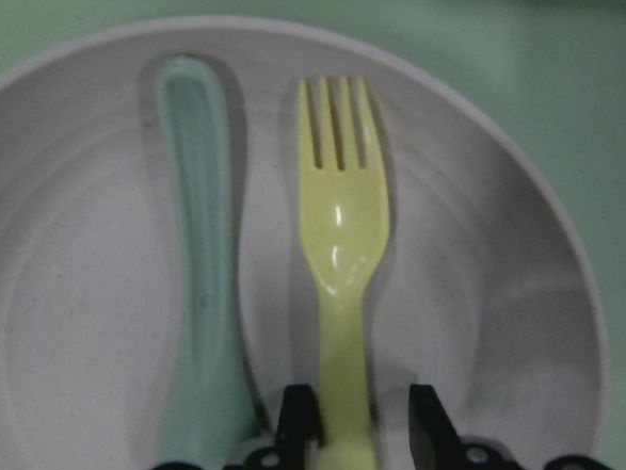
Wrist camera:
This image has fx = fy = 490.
Compute the depth of the plate at 500,334 in camera coordinates. (Unit: meters)
~0.145 m
